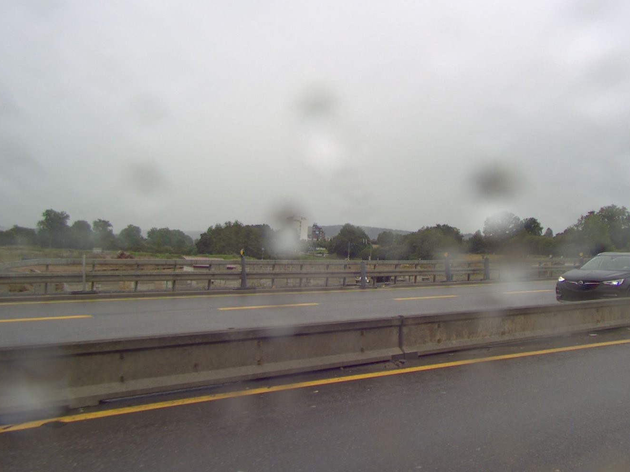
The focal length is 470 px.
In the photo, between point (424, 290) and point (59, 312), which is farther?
point (424, 290)

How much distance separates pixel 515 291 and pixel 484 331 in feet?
33.8

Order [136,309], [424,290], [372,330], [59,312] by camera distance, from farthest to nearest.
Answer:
[424,290], [136,309], [59,312], [372,330]

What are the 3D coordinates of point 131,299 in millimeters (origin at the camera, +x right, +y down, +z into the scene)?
(-5062, 1670, 12939)

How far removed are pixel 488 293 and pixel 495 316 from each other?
8554mm

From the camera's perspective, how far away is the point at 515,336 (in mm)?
7970

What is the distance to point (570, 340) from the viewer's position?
7.78 m

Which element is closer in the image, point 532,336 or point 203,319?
point 532,336

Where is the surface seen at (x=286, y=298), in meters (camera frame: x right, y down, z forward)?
(-0.86, 1.75, 13.76)

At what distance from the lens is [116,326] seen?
8635 mm

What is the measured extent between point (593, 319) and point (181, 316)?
8.41 meters

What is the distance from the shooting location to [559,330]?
8.57 meters

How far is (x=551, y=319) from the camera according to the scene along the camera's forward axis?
8498 millimetres

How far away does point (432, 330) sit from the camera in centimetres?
691

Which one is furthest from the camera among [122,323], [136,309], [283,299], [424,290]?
[424,290]

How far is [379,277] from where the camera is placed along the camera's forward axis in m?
23.4

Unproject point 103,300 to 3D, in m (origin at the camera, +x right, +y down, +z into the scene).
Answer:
(-5.60, 1.65, 12.43)

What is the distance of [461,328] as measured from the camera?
24.0 ft

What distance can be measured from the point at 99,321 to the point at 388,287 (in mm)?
11423

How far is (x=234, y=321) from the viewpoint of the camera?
5.28 m

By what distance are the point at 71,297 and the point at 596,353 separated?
13469 millimetres

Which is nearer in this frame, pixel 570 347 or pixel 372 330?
pixel 372 330

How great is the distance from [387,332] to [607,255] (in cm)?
755
